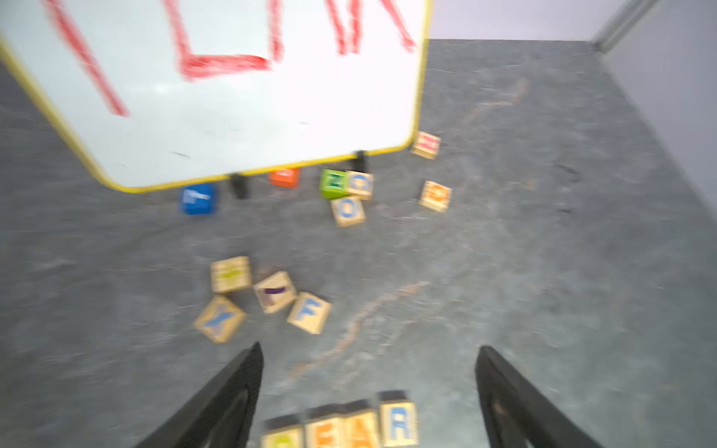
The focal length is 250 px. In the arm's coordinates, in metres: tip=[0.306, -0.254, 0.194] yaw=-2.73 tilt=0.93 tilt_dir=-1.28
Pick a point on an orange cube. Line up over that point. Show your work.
Orange cube: at (285, 178)
Where the gripper would land: (334, 355)
Gap right in the image ≈ -0.068 m
Gap up in the image ≈ 0.182 m
Image right, in the arm's axes = (cos(yaw), sin(yaw)) = (cos(-2.73), sin(-2.73)) = (-0.916, -0.400)
Image up, in the arm's axes = (-sin(yaw), cos(yaw)) = (0.400, -0.916)
Move = gap right * image right + gap up * image up = -0.068 * (-0.916, -0.400) + 0.182 * (0.400, -0.916) = (0.135, -0.140) m
Target = tip + move = (0.306, -0.254) + (0.135, -0.140) = (0.441, -0.394) m
Distance to move = sqrt(0.135^2 + (-0.140)^2) = 0.194 m
Lined up to begin with (within 0.02 m)? 0.194 >= 0.02, so no
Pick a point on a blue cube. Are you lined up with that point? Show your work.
Blue cube: at (198, 195)
Where the gripper would land: (334, 355)
Gap right in the image ≈ -0.161 m
Gap up in the image ≈ 0.154 m
Image right, in the arm's axes = (cos(yaw), sin(yaw)) = (cos(-2.73), sin(-2.73)) = (-0.916, -0.400)
Image up, in the arm's axes = (-sin(yaw), cos(yaw)) = (0.400, -0.916)
Move = gap right * image right + gap up * image up = -0.161 * (-0.916, -0.400) + 0.154 * (0.400, -0.916) = (0.209, -0.077) m
Target = tip + move = (0.306, -0.254) + (0.209, -0.077) = (0.515, -0.331) m
Distance to move = sqrt(0.209^2 + (-0.077)^2) = 0.223 m
Lined up (within 0.02 m)? 0.223 >= 0.02, so no
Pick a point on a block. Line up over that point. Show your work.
Block: at (222, 316)
Where the gripper would land: (334, 355)
Gap right in the image ≈ -0.108 m
Gap up in the image ≈ 0.032 m
Image right, in the arm's axes = (cos(yaw), sin(yaw)) = (cos(-2.73), sin(-2.73)) = (-0.916, -0.400)
Image up, in the arm's axes = (-sin(yaw), cos(yaw)) = (0.400, -0.916)
Move = gap right * image right + gap up * image up = -0.108 * (-0.916, -0.400) + 0.032 * (0.400, -0.916) = (0.112, 0.014) m
Target = tip + move = (0.306, -0.254) + (0.112, 0.014) = (0.418, -0.240) m
Distance to move = sqrt(0.112^2 + 0.014^2) = 0.113 m
Lined up to begin with (within 0.02 m)? 0.113 >= 0.02, so no
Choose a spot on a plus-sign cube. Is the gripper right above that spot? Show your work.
Plus-sign cube: at (332, 187)
Where the gripper would land: (334, 355)
Gap right in the image ≈ -0.010 m
Gap up in the image ≈ 0.172 m
Image right, in the arm's axes = (cos(yaw), sin(yaw)) = (cos(-2.73), sin(-2.73)) = (-0.916, -0.400)
Image up, in the arm's axes = (-sin(yaw), cos(yaw)) = (0.400, -0.916)
Move = gap right * image right + gap up * image up = -0.010 * (-0.916, -0.400) + 0.172 * (0.400, -0.916) = (0.078, -0.154) m
Target = tip + move = (0.306, -0.254) + (0.078, -0.154) = (0.384, -0.408) m
Distance to move = sqrt(0.078^2 + (-0.154)^2) = 0.173 m
Lined up (within 0.02 m)? 0.173 >= 0.02, so no
